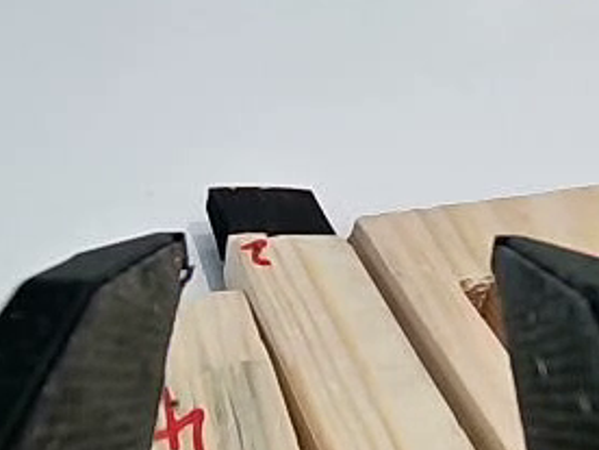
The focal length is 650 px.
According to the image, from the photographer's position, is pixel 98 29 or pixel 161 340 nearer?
pixel 161 340

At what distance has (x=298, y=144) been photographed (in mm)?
255

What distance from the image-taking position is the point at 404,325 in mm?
170

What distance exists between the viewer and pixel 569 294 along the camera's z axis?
0.07 metres

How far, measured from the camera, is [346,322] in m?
0.16

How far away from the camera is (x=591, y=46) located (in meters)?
0.39

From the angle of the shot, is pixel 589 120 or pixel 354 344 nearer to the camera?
pixel 354 344

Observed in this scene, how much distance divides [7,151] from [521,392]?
7.31 inches

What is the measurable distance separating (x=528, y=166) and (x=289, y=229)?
0.14 metres

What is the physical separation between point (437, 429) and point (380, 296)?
3.9 cm

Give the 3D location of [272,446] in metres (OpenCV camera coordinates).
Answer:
(-0.006, 0.046, 0.137)

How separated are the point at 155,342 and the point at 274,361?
0.225ft

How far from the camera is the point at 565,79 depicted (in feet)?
1.15

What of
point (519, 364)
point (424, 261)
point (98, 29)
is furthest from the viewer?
point (98, 29)

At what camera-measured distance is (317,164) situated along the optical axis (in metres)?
0.25

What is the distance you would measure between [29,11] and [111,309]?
245 mm

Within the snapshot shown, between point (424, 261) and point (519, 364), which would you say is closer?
point (519, 364)

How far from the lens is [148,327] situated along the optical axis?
0.09m

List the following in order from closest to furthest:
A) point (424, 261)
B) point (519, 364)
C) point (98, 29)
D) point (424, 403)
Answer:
point (519, 364) < point (424, 403) < point (424, 261) < point (98, 29)

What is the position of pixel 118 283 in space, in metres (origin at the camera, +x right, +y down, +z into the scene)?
(-0.021, 0.007, 0.079)

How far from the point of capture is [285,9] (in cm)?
34.0

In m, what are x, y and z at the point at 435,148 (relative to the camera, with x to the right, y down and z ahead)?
(0.057, -0.032, 0.273)

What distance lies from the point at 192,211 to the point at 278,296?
60mm
